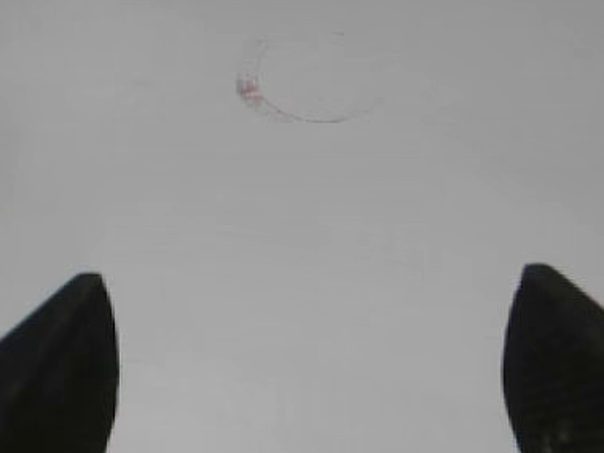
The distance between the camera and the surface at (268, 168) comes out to 16.2 in.
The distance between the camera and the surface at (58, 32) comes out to 18.9 in.
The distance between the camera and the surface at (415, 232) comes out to 15.1 in.
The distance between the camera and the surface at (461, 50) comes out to 17.9 in.
